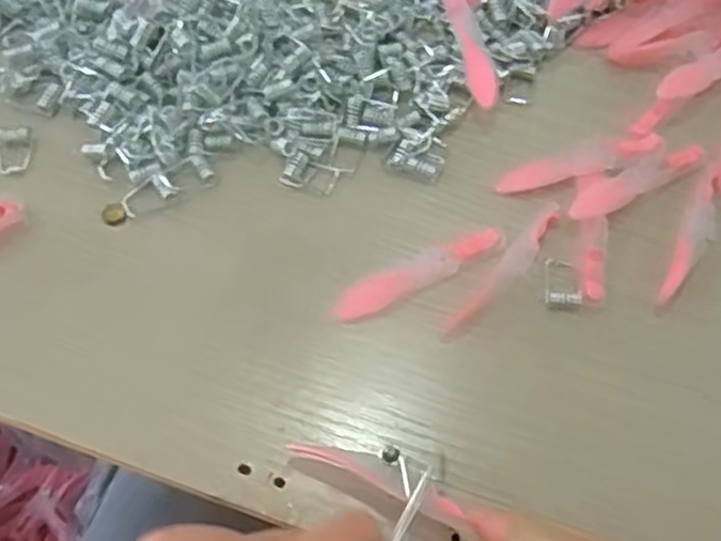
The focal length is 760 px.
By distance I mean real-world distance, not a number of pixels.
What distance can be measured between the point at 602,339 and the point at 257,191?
0.544 feet

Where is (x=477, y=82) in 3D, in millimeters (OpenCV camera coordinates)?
(56, -88, 358)

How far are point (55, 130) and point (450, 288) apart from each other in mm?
194

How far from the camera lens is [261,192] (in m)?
0.349

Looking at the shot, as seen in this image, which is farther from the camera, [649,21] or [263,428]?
[649,21]

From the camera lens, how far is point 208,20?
1.212ft

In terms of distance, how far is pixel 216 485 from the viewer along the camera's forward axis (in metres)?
0.291

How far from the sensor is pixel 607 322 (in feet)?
1.049

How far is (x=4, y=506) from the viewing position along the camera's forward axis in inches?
27.27

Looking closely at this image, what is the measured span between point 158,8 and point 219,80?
48mm

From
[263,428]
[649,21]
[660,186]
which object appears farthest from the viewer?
[649,21]

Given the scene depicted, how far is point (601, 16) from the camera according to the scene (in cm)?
38.7

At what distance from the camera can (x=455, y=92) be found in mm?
368

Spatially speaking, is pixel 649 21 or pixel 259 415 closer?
pixel 259 415

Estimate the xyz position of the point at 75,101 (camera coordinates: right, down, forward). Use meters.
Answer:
(-0.129, -0.077, 0.362)

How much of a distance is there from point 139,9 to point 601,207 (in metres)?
0.232

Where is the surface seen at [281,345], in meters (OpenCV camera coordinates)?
(-0.032, 0.031, 0.319)

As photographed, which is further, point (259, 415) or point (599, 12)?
point (599, 12)

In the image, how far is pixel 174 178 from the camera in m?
0.346

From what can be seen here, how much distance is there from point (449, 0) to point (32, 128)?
20.3 cm

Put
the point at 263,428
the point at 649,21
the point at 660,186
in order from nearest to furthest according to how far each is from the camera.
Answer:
the point at 263,428
the point at 660,186
the point at 649,21

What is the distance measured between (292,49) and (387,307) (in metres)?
0.133

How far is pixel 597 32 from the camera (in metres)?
0.384
